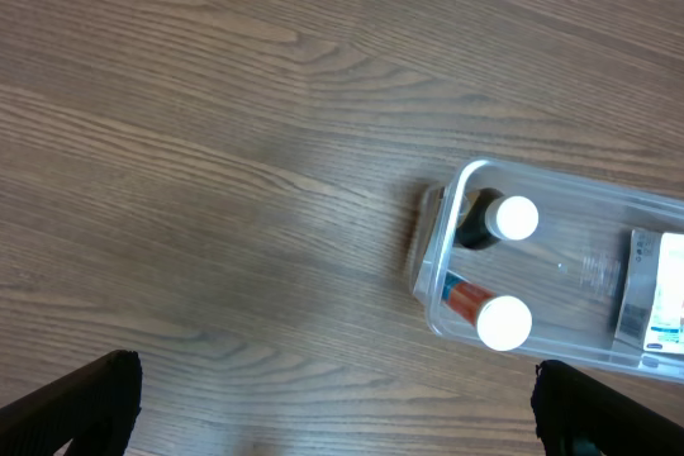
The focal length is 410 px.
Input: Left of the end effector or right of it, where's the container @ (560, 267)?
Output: right
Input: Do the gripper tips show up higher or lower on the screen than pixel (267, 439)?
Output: higher
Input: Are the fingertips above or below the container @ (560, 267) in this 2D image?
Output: below
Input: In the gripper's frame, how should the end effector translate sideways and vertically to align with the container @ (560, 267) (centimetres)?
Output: 21.8 right; 13.6 down
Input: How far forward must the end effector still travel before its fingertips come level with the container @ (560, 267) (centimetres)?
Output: 27.0
